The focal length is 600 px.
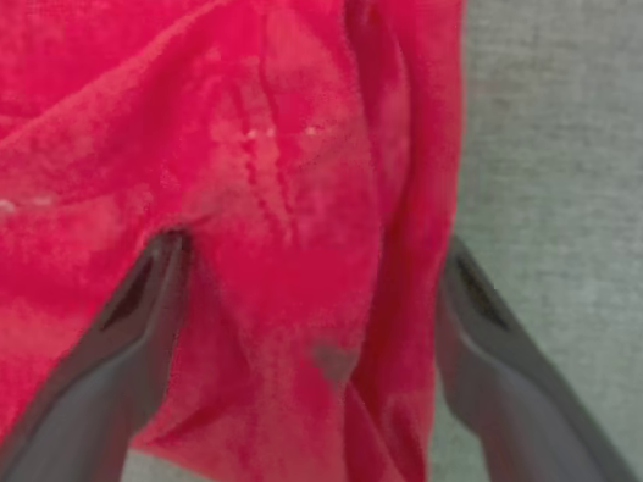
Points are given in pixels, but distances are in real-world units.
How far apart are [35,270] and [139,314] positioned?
31 mm

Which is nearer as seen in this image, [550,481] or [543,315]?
[550,481]

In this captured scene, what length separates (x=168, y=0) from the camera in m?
0.098

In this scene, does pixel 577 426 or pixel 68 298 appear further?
pixel 68 298

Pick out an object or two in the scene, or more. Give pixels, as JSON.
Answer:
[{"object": "red hem", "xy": [311, 184]}]

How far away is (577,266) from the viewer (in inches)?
4.16

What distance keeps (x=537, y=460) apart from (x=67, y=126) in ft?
0.269

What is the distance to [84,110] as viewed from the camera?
0.093 metres

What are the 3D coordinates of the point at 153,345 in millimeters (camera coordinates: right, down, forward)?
(-24, 15, 84)

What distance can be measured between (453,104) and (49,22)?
7.1 centimetres

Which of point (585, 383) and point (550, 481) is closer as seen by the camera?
point (550, 481)

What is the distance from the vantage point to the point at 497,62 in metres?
0.101

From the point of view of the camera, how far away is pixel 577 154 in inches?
4.04

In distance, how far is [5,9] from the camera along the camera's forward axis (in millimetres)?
100

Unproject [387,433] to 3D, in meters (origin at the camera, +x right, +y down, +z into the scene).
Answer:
(0.012, 0.036, 0.113)

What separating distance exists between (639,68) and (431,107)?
0.121 feet

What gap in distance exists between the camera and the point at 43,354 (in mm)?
107

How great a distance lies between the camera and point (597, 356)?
0.108 meters
